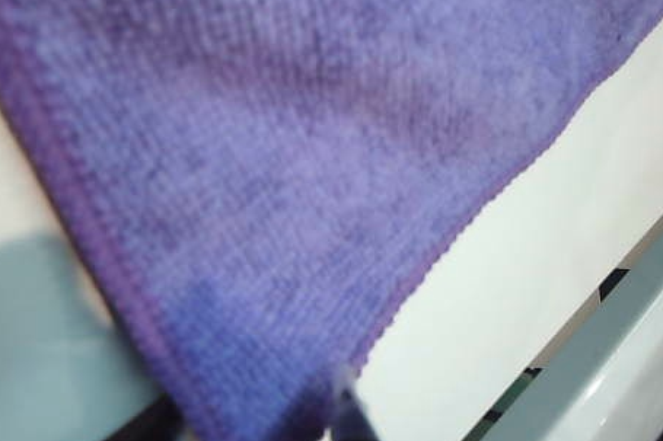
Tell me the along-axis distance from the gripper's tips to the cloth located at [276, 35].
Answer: Roughly 18 mm.
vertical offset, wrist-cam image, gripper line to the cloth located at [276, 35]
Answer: Up: 50 mm.
